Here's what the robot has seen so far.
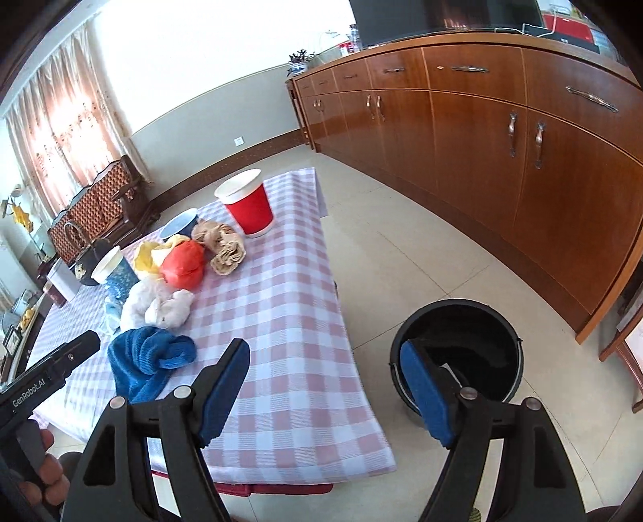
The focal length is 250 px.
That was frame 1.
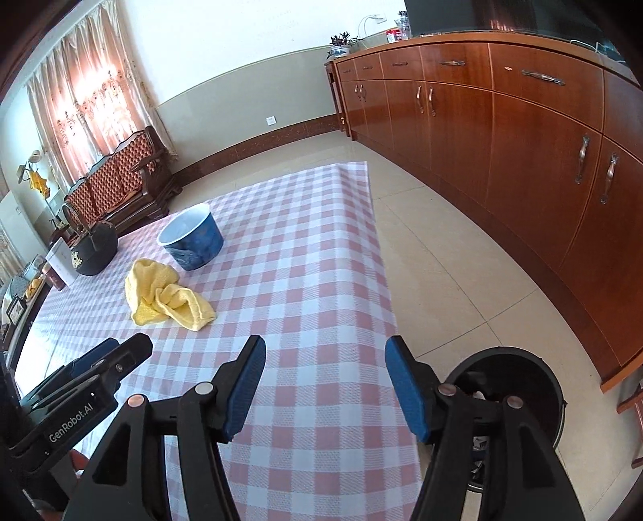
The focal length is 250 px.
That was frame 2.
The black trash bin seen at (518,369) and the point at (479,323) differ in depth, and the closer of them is the black trash bin seen at (518,369).
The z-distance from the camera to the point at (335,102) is 203.2 cm.
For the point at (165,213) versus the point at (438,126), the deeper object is the point at (165,213).
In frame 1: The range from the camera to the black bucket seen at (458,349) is 50.3 cm.
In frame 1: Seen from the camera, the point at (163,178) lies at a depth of 215.6 cm.
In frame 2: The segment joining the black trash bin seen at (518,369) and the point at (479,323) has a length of 31.5 cm.
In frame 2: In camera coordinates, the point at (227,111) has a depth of 192.9 cm.
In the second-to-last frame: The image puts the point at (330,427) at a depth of 15.2 cm.
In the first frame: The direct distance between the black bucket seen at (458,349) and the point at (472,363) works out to 5.4 cm.
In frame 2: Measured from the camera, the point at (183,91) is 162.9 cm away.
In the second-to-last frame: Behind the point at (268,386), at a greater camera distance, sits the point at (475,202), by 56.0 cm.
